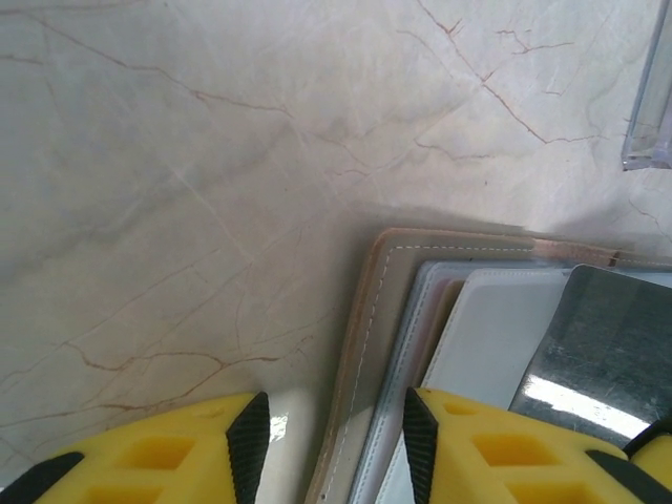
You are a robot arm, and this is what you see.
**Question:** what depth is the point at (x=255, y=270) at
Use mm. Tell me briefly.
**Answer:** The range from the camera to the point at (x=255, y=270) is 78 mm.

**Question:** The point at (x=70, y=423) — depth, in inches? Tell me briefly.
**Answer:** The point at (x=70, y=423) has a depth from the camera of 2.8 in.

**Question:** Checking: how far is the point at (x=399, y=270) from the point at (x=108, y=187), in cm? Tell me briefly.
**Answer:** distance from the point at (x=399, y=270) to the point at (x=108, y=187) is roughly 5.6 cm

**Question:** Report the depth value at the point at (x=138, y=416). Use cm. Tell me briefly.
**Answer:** The camera sees the point at (x=138, y=416) at a depth of 7.7 cm.

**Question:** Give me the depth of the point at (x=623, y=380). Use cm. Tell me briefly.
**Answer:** From where the picture was taken, the point at (x=623, y=380) is about 11.7 cm away.

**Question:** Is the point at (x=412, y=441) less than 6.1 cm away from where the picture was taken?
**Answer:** nope

